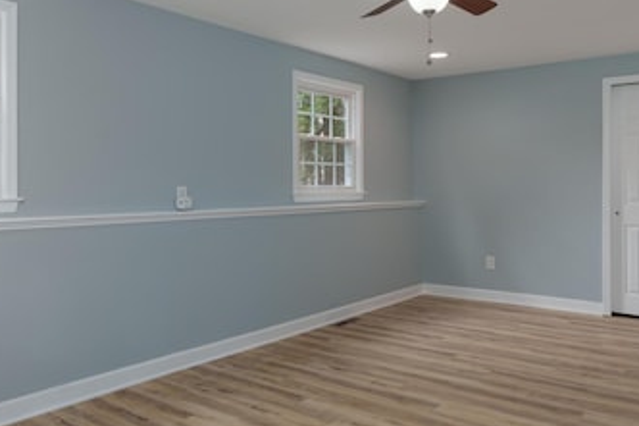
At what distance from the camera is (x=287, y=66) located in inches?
191

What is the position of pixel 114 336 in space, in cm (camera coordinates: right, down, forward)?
(-125, 74, 358)

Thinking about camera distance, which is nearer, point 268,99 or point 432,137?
point 268,99

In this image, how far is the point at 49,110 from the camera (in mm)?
3225

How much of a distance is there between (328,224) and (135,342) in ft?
6.89

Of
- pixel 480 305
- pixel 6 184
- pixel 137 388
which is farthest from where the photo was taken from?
pixel 480 305

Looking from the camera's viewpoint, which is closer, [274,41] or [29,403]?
[29,403]

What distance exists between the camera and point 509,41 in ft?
15.6

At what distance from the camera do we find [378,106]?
19.6 feet

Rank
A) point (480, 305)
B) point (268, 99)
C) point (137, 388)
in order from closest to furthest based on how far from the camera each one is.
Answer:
point (137, 388)
point (268, 99)
point (480, 305)

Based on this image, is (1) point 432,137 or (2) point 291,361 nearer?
(2) point 291,361

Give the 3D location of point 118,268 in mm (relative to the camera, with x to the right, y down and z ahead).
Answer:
(-1231, 337, 3593)

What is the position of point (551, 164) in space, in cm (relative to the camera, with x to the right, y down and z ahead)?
(223, -47, 570)

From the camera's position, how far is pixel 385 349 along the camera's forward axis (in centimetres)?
445

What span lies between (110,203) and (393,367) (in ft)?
7.00

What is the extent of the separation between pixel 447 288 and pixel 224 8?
12.9 ft

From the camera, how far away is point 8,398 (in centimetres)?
307

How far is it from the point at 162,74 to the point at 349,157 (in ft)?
7.72

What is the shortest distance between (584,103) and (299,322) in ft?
10.8

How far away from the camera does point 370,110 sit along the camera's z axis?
586 centimetres

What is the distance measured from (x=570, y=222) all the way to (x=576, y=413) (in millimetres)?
2784

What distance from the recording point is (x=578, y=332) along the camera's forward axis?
16.1 feet

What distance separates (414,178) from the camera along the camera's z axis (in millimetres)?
6576
